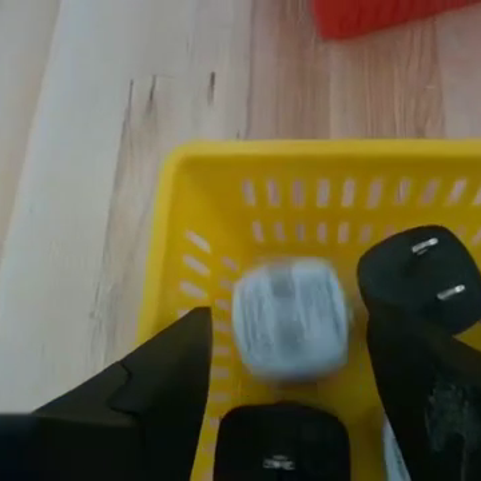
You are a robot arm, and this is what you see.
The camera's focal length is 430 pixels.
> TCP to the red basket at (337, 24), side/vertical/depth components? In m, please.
0.022 to the right, then 0.079 up, then 0.093 forward
